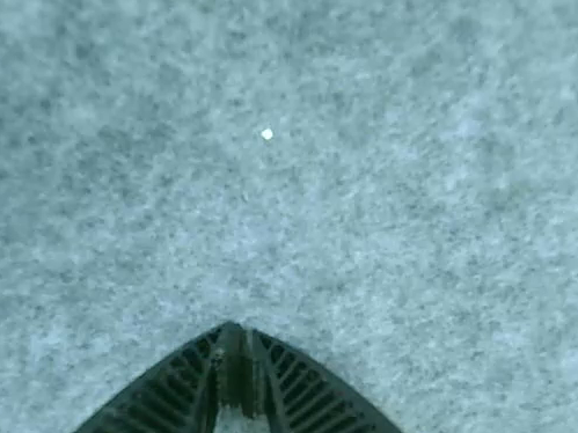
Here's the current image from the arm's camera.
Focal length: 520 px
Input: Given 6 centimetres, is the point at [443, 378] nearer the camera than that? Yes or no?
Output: no
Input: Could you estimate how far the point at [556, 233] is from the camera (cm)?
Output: roughly 13.9 centimetres
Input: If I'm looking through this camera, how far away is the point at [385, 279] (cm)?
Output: roughly 14.0 centimetres
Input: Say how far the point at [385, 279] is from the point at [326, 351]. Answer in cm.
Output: roughly 2.5 centimetres
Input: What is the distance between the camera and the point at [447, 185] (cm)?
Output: roughly 13.7 centimetres
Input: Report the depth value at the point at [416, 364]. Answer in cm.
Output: roughly 14.2 centimetres
